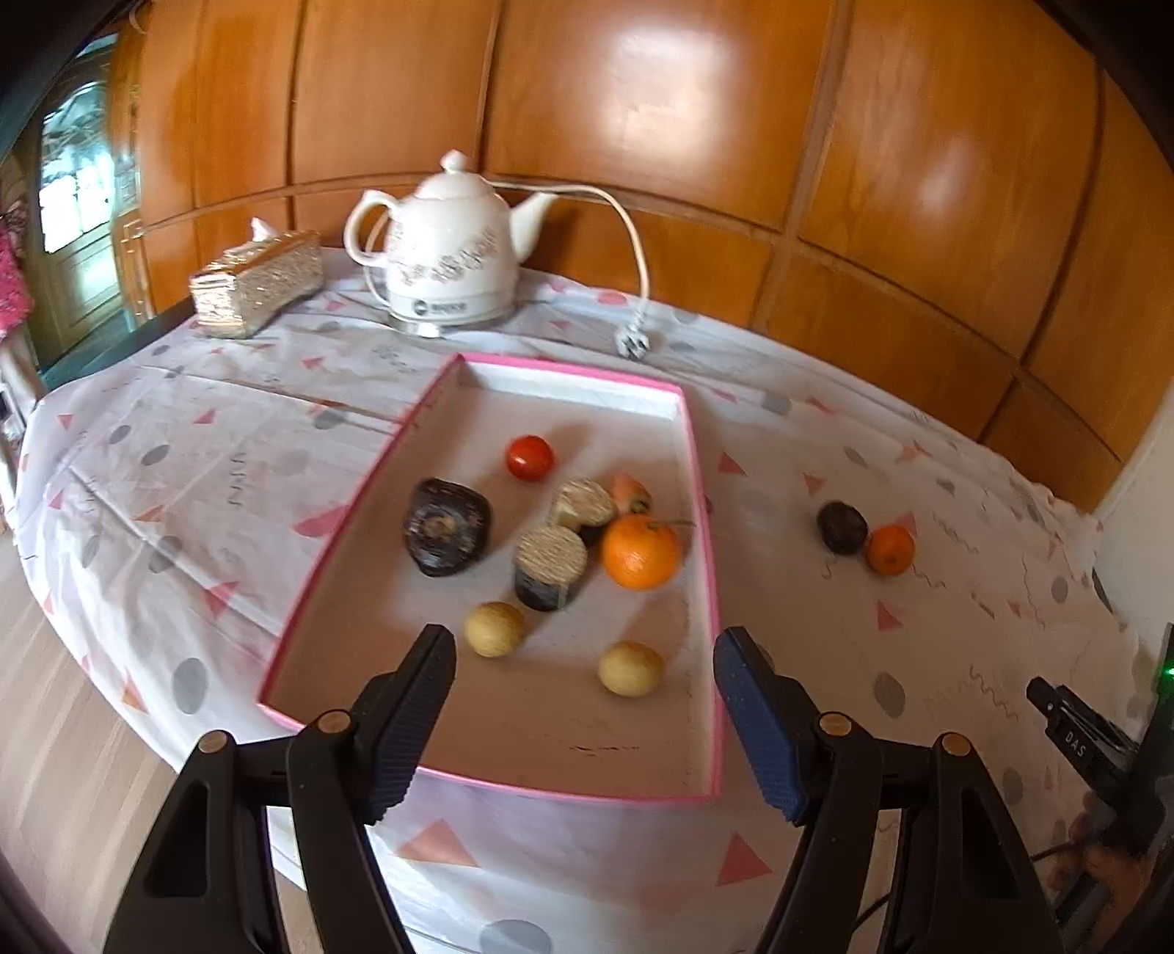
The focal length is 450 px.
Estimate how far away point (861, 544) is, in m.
0.282
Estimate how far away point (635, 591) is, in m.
0.234
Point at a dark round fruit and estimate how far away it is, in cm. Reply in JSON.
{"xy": [841, 525], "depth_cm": 28.4}
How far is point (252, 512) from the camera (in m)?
0.236
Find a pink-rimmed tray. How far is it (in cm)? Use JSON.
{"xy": [532, 720], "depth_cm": 17.9}
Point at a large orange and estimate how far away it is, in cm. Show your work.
Position in the image: (642, 548)
Opposite edges: (601, 552), (682, 552)
Span in pixels = 682 - 601 = 81 px
Physical span ≈ 4.1 cm
Distance from the camera = focal length × physical span / span in pixels = 450 × 4.1 / 81 = 22.8 cm
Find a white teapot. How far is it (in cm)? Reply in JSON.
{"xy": [454, 249], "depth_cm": 36.7}
